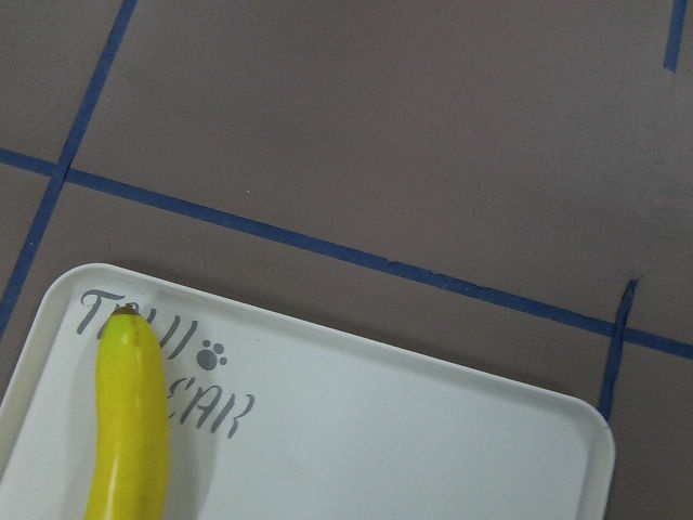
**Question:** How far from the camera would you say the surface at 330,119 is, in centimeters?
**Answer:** 36.1

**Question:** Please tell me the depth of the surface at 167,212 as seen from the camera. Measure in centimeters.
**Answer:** 34.5

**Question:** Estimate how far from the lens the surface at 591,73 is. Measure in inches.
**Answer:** 14.8

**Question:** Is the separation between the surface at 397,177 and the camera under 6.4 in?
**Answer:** no

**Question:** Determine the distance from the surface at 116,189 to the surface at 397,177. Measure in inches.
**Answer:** 7.7

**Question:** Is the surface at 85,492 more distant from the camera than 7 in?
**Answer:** yes

